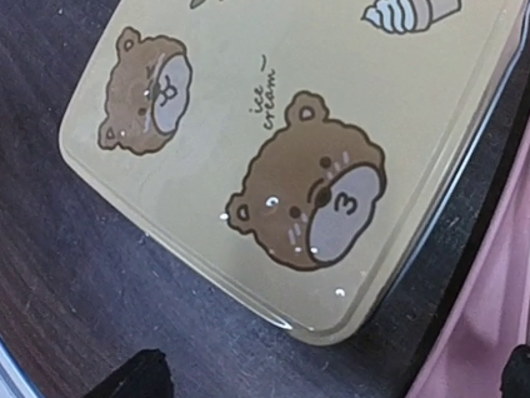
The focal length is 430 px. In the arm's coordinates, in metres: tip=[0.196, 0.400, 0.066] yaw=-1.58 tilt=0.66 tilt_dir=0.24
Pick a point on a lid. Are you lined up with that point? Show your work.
Lid: at (286, 89)
Spot straight below the gripper: (361, 332)
Offset right in the image ≈ -0.011 m
Offset up in the image ≈ 0.072 m
Image right, in the arm's axes = (cos(yaw), sin(yaw)) = (cos(-1.58), sin(-1.58)) = (-0.009, -1.000)
Image up, in the arm's axes = (-sin(yaw), cos(yaw)) = (1.000, -0.009)
Move = offset right * image right + offset up * image up = -0.011 * (-0.009, -1.000) + 0.072 * (1.000, -0.009) = (0.072, 0.010) m
New position = tip + move = (0.196, 0.400) + (0.072, 0.010) = (0.268, 0.410) m
Distance to move = sqrt(0.072^2 + 0.010^2) = 0.073 m
Lined up (within 0.02 m)? 0.073 >= 0.02, so no
